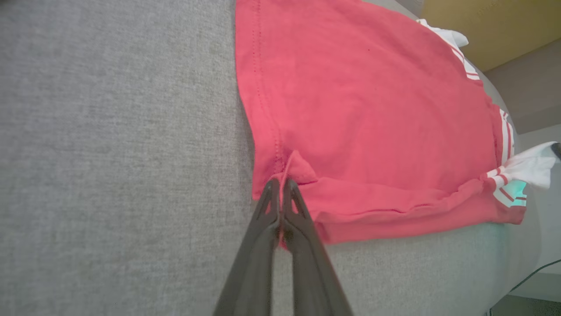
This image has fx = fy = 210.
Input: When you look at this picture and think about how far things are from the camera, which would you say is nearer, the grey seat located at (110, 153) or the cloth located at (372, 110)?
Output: The grey seat.
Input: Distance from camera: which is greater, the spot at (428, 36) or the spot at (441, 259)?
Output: The spot at (428, 36).
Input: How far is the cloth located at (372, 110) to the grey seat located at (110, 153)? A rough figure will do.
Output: ~19 cm.
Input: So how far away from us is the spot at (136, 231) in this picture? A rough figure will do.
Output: ~10 cm.
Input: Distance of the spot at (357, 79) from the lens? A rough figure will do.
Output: ~19 cm.
